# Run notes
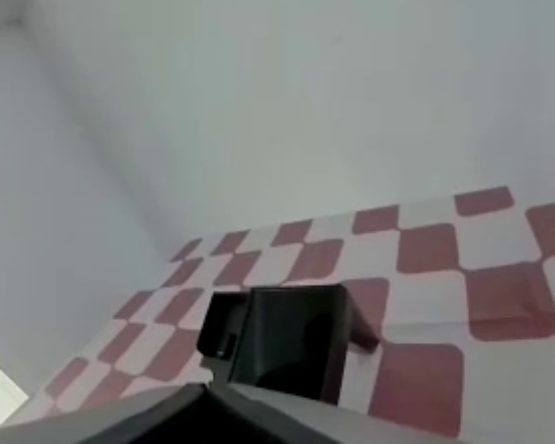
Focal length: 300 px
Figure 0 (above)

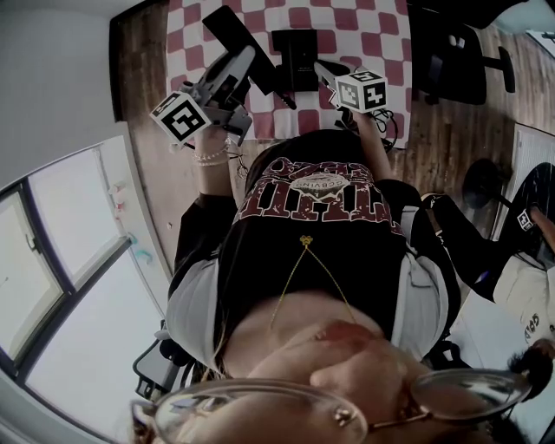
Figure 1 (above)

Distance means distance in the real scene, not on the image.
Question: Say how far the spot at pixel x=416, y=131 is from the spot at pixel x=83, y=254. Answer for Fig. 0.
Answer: Looks like 1429 mm.

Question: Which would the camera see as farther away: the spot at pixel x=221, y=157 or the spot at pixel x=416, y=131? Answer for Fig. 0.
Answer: I'd go with the spot at pixel x=221, y=157.

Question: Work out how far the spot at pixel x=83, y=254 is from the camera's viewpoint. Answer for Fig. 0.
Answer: Close to 1232 mm.

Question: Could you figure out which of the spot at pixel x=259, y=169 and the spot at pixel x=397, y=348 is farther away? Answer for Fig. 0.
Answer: It would be the spot at pixel x=259, y=169.

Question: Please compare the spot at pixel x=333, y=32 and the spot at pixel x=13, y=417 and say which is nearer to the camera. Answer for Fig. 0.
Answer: Looks like the spot at pixel x=13, y=417.

